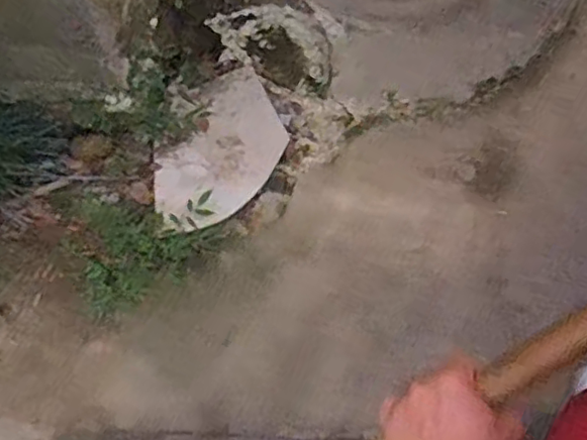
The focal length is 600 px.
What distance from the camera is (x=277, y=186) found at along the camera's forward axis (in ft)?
4.867

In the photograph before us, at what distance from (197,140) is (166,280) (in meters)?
0.369

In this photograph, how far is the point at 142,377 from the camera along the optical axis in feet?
4.361

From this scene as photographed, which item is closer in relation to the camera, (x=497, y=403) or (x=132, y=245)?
(x=497, y=403)

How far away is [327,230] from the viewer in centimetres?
143.8

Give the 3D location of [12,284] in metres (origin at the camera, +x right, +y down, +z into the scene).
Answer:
(-0.648, 0.148, 1.407)

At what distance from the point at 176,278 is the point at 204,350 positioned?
0.180m

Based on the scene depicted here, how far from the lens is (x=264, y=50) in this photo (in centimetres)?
156.9

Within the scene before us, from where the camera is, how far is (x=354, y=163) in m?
1.513

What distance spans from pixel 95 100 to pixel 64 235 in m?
0.334

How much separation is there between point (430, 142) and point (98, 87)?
2.729ft

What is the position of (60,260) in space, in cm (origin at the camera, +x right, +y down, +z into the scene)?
(-54.6, 9.6, 142.3)

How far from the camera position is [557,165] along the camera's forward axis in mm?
1474

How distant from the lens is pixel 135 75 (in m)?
1.465

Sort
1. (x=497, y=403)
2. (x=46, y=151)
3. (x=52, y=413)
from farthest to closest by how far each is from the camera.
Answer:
(x=46, y=151)
(x=52, y=413)
(x=497, y=403)

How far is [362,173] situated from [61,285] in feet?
2.508

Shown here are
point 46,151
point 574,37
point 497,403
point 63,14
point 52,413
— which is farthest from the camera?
point 574,37

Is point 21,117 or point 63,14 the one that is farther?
point 21,117

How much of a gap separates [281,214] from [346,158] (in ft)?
0.730

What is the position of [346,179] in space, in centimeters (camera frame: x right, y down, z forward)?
(13.2, -10.2, 149.2)

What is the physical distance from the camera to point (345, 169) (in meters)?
1.503

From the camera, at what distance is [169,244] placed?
1414mm

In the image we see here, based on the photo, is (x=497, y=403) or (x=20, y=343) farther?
(x=20, y=343)
